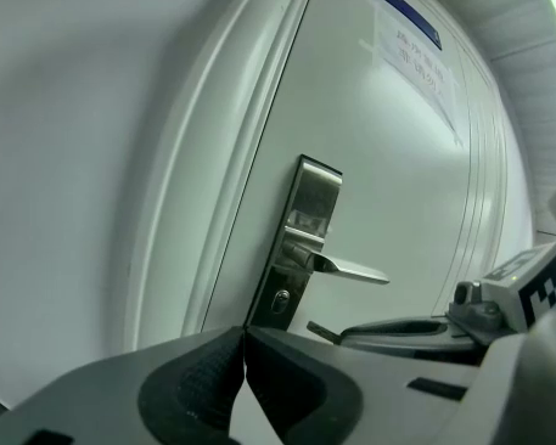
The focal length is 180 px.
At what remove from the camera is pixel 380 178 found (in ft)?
0.976

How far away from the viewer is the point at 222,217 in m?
0.219

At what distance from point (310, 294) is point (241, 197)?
180 millimetres

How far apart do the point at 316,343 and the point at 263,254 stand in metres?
0.173

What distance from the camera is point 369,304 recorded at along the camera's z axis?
0.320 meters

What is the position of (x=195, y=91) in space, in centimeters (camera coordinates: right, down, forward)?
(-8.7, -15.3, 17.4)

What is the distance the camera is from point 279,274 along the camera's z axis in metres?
0.242

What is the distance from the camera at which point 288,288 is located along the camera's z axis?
0.817 ft

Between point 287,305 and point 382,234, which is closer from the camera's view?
point 287,305

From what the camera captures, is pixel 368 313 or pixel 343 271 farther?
pixel 368 313

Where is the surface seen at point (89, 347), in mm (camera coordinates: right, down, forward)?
(-292, 199, 157)

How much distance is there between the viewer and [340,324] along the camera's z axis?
303 mm

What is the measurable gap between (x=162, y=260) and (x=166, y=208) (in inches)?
2.48

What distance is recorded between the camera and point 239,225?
0.761 ft

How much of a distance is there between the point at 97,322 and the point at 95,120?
0.948ft

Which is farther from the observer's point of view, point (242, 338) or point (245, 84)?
point (245, 84)

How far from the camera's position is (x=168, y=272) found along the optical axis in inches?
7.49

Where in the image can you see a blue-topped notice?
[417, 45]
